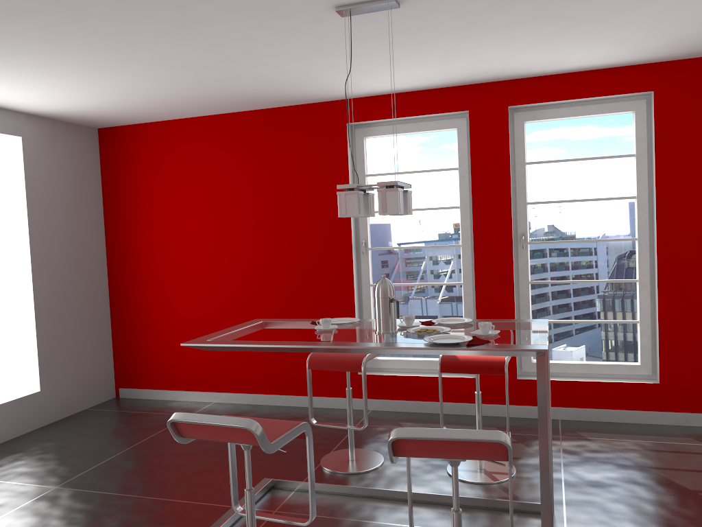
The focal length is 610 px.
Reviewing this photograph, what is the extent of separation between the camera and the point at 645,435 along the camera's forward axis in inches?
166

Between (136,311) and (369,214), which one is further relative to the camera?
(136,311)

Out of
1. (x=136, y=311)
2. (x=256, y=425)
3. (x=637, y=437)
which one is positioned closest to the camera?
(x=256, y=425)

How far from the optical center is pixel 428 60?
3.99m

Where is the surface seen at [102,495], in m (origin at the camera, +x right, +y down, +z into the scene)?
(-1.49, 1.39, 3.63)

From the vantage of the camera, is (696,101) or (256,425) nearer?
(256,425)

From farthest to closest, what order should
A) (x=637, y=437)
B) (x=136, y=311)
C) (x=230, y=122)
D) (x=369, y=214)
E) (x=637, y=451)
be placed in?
(x=136, y=311)
(x=230, y=122)
(x=637, y=437)
(x=637, y=451)
(x=369, y=214)

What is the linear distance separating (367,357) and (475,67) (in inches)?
83.9

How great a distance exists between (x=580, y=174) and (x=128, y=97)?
348 cm

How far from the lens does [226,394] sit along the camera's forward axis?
553cm

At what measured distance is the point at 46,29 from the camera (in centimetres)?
309

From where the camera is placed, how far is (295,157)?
5198mm

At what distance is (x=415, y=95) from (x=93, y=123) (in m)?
2.94

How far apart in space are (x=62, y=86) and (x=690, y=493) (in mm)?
4665

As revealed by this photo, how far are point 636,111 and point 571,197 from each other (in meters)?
0.76

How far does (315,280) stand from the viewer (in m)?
5.22

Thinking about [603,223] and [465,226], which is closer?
[603,223]

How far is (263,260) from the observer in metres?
5.35

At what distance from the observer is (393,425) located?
4681mm

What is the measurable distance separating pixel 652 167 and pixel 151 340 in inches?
179

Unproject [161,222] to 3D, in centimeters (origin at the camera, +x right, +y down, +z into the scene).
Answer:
(-176, -38, 565)

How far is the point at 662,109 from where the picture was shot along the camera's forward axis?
4310 mm

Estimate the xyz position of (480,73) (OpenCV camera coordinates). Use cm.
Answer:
(94, -137, 438)
